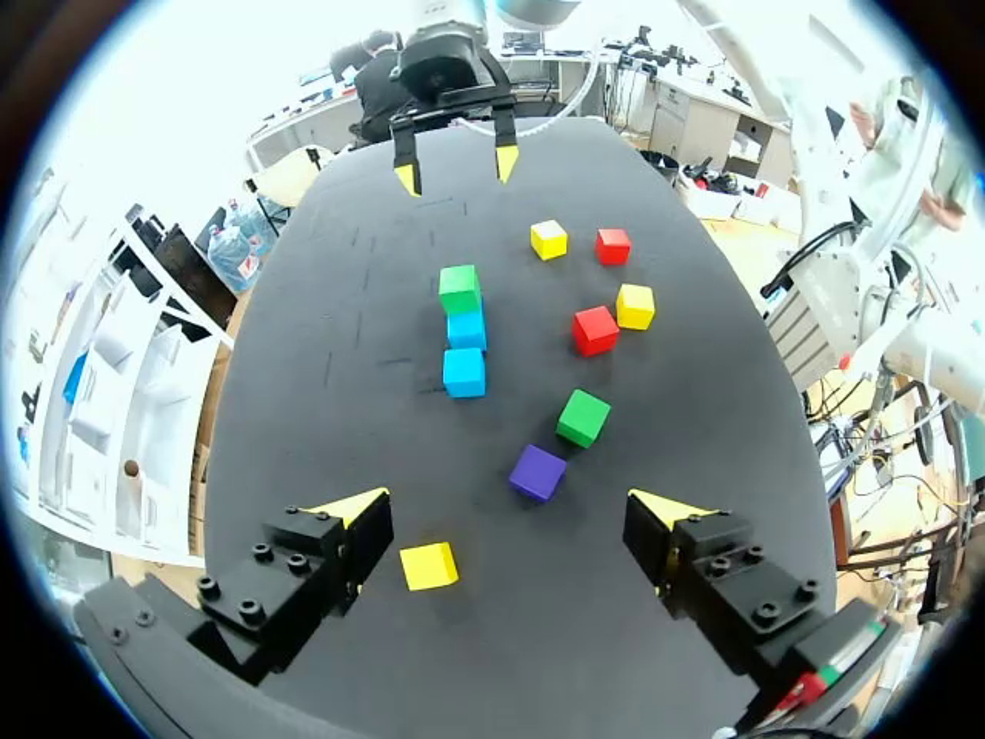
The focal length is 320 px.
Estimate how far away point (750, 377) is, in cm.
26.5
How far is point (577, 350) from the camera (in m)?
0.29
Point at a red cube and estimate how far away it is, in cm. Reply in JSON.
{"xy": [596, 331], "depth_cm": 26.4}
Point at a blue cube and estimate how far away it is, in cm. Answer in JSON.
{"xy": [464, 362], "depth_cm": 25.7}
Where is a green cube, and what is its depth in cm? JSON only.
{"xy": [582, 416], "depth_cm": 23.1}
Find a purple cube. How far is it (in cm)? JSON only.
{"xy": [539, 470], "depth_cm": 21.4}
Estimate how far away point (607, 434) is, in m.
0.25
